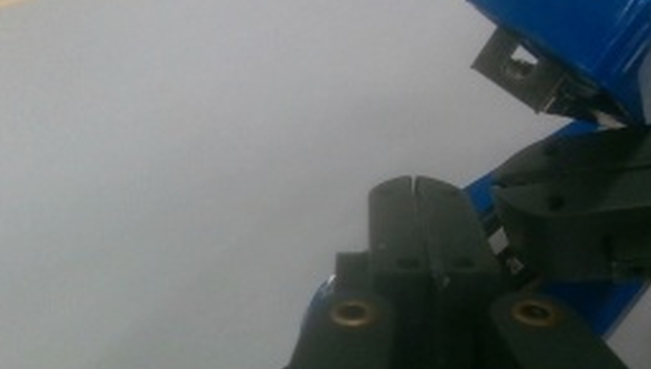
larger camera distance point (364, 67) or the stapler at (583, 21): Point (364, 67)
point (293, 16)-point (275, 355) closer to camera: Point (275, 355)
line length point (558, 34) to the stapler at (583, 21): 0.4 centimetres
est. distance point (293, 16) to point (339, 87): 4.7 centimetres
